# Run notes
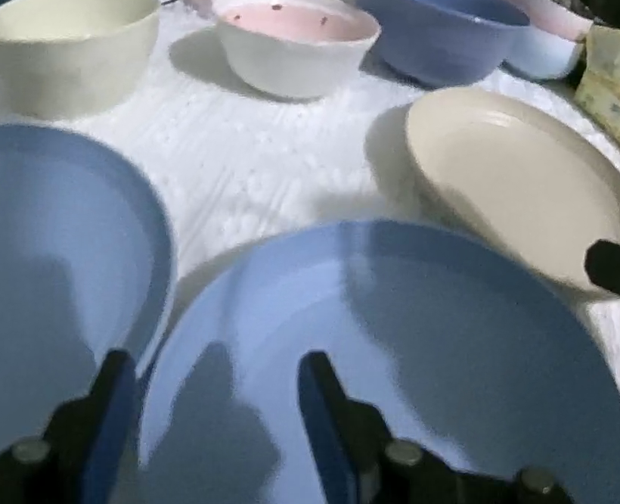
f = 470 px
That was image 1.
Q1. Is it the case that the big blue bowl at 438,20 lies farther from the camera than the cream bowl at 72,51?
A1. Yes

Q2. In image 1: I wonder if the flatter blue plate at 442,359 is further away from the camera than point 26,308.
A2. Yes

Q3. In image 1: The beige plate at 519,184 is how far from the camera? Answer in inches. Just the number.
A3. 11.8

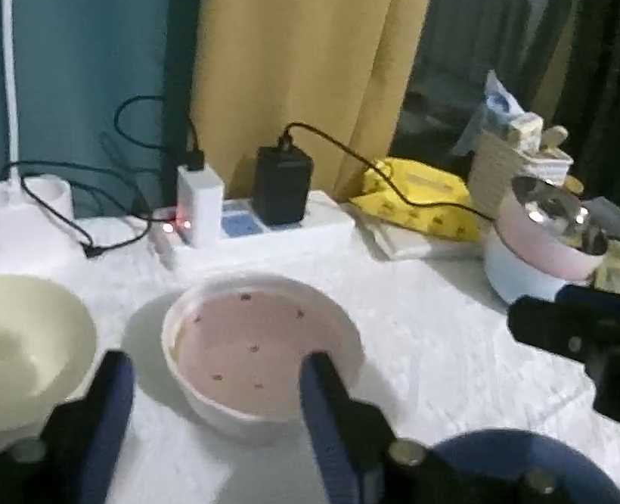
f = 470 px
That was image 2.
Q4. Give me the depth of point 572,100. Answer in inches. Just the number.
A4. 41.1

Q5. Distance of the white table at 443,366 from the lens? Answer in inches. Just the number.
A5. 14.1

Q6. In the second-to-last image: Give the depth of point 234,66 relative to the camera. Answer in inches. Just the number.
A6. 11.8

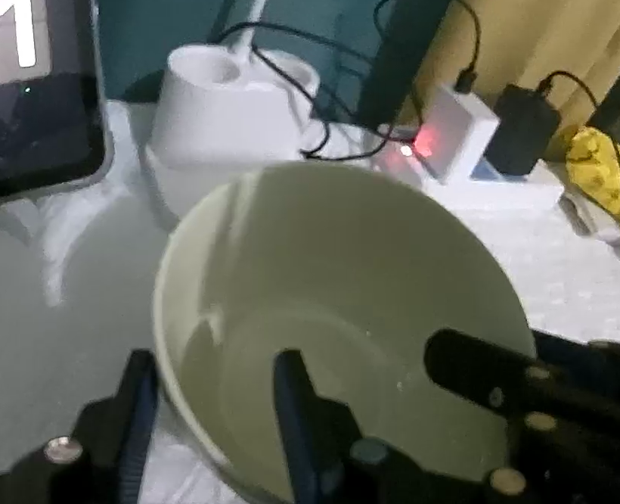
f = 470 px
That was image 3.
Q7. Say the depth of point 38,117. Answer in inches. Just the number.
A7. 7.7

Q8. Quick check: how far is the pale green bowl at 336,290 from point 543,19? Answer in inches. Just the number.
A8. 11.5

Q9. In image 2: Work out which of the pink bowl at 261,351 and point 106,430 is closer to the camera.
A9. point 106,430

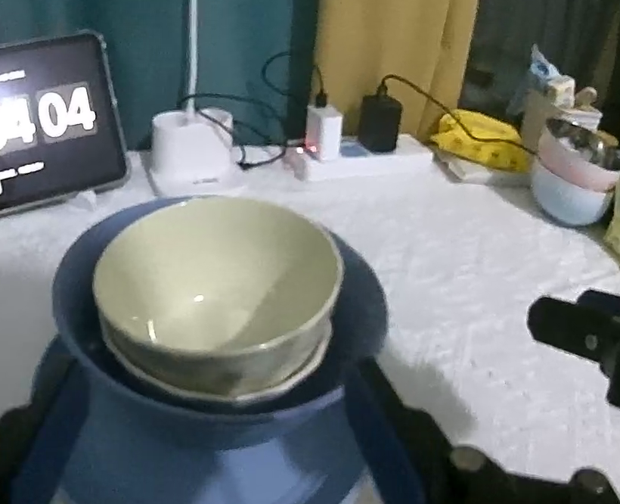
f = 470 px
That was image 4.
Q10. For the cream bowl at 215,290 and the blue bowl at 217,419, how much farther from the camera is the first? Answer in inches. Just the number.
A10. 4.2

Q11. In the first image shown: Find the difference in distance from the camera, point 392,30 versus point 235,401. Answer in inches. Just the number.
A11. 6.8

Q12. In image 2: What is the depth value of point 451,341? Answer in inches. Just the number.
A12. 15.2

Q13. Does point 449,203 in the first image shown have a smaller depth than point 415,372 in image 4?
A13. Yes

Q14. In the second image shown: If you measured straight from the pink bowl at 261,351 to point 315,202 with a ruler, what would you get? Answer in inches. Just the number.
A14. 8.1

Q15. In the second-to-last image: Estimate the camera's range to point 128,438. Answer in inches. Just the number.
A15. 3.1

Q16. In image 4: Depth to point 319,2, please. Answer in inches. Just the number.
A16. 19.8

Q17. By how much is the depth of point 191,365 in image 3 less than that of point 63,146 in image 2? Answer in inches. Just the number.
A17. 8.2

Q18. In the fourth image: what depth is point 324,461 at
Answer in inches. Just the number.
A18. 9.5

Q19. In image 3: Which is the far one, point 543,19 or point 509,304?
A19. point 543,19

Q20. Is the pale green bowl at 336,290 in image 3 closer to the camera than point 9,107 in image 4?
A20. Yes

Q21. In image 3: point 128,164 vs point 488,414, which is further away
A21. point 128,164

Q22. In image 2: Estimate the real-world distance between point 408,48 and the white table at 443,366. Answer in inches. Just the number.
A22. 11.8

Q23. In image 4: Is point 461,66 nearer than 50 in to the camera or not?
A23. Yes

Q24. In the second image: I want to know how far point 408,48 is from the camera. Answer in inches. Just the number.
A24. 16.9

